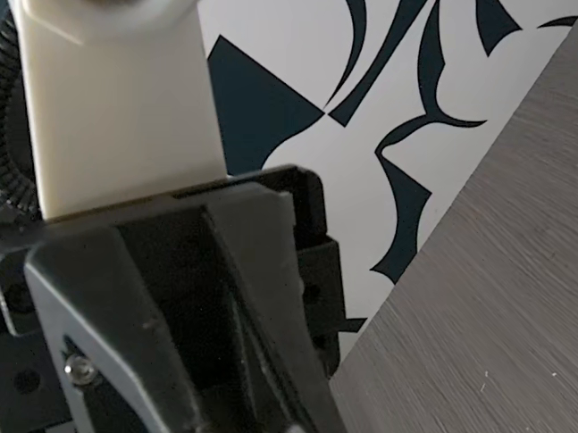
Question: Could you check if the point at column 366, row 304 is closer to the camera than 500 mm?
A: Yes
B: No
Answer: B

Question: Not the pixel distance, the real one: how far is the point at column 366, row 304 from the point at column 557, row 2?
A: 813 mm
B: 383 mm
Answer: B

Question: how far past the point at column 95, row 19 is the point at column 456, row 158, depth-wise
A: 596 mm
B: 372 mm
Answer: A

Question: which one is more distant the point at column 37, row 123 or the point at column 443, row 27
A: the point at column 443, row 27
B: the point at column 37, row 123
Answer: A

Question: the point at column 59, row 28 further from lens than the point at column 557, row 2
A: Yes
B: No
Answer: B

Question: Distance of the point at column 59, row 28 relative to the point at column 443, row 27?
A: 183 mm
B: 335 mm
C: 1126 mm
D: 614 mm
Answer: D

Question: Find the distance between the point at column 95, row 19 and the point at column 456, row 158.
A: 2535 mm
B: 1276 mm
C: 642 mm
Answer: C

